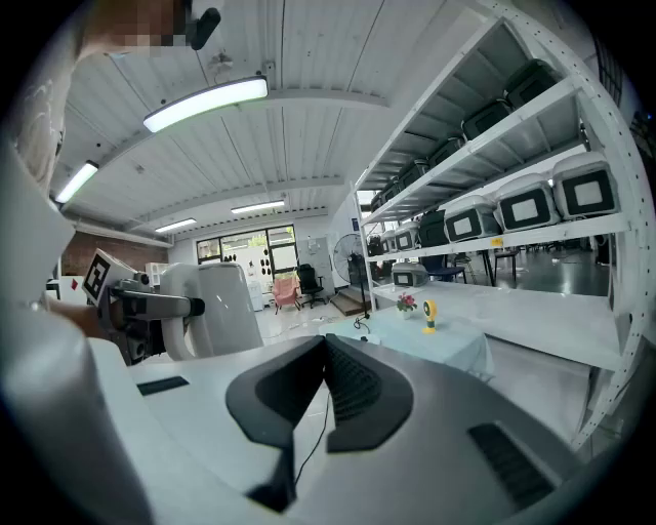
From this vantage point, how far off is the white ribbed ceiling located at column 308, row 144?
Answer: 2.17 m
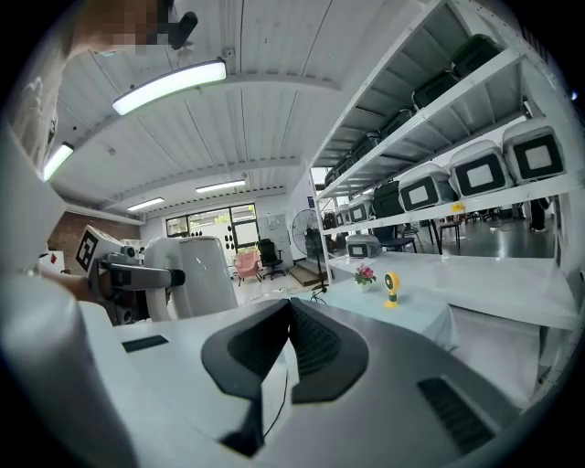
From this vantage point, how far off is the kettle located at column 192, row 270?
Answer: 0.22 m
